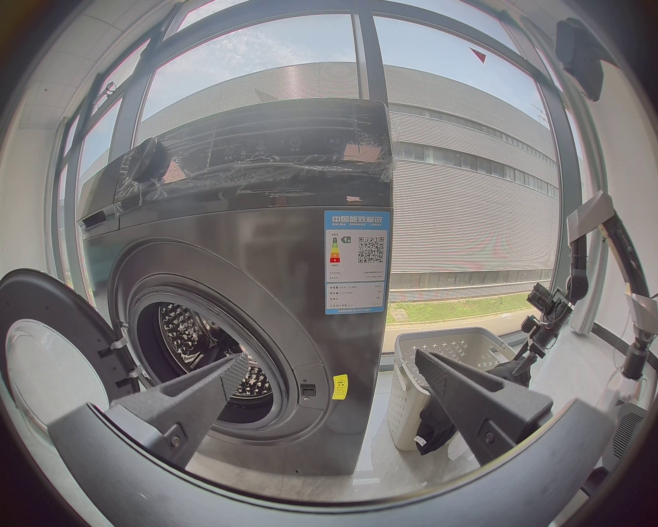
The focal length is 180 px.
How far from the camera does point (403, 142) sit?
76.6 cm

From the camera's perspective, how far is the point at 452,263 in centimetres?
91.7

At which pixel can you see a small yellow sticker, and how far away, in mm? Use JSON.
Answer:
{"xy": [339, 385], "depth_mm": 217}

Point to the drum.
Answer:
(184, 337)

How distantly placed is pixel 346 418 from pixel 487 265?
125.9 centimetres

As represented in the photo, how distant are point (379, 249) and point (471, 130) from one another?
123.9cm

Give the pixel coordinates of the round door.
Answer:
(49,343)

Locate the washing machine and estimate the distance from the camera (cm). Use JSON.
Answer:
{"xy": [274, 241], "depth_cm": 17.3}

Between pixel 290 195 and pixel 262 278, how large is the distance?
0.089 m

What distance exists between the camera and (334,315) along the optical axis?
192mm

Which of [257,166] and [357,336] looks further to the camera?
[357,336]

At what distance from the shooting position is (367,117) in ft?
0.485

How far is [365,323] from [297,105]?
24.6 centimetres

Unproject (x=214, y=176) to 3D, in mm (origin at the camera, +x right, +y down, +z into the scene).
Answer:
(-119, -91, 155)

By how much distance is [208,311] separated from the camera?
0.188 m

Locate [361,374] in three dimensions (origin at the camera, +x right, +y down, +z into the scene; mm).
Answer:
(44, 148, 213)

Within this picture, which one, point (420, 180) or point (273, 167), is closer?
point (273, 167)

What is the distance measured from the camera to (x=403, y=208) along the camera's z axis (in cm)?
85.1

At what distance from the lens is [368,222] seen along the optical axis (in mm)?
170

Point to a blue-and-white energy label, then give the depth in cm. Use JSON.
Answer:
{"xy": [356, 260], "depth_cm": 17.8}

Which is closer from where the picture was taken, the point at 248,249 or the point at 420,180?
the point at 248,249

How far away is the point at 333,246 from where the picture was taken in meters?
0.175
